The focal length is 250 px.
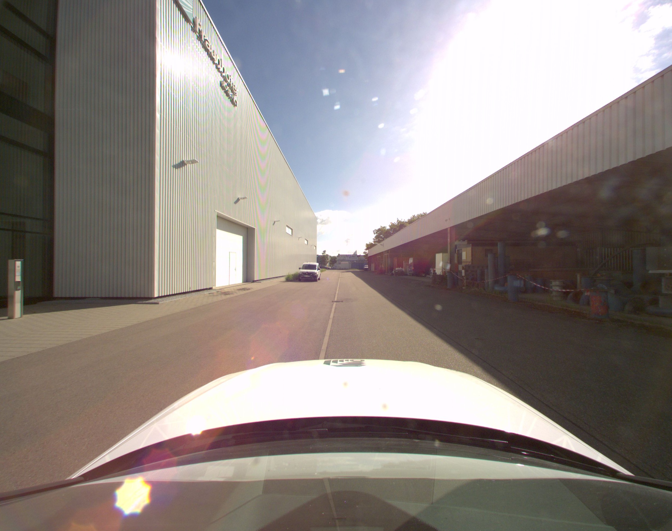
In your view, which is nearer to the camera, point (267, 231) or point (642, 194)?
point (642, 194)

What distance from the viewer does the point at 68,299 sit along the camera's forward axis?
9.72 meters

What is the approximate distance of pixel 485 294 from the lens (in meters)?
11.5

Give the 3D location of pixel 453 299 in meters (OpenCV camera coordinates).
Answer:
(4.70, 1.45, 10.49)

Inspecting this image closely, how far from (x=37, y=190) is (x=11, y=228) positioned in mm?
1801

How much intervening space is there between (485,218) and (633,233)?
10.0 meters

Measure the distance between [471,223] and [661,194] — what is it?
11.4 m

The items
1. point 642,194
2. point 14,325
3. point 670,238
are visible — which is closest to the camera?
point 14,325

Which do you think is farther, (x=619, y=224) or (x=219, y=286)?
(x=619, y=224)

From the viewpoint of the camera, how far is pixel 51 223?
9.60 m

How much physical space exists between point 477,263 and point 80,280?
69.7 feet

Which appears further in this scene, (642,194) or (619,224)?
(619,224)

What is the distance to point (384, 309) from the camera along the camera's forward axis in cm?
866

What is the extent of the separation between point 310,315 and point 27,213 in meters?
11.7

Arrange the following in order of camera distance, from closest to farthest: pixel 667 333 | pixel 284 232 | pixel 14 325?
pixel 667 333 → pixel 14 325 → pixel 284 232

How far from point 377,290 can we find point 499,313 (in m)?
7.90

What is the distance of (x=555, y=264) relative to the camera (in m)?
15.4

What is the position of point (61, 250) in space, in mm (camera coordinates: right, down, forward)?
(-10680, -509, 9616)

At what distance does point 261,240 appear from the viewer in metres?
22.2

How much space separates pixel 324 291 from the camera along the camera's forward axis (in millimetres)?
15657

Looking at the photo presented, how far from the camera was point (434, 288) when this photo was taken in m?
15.3

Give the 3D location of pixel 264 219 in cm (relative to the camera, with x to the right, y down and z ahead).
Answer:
(-699, -405, 2318)

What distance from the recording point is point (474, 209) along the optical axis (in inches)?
534
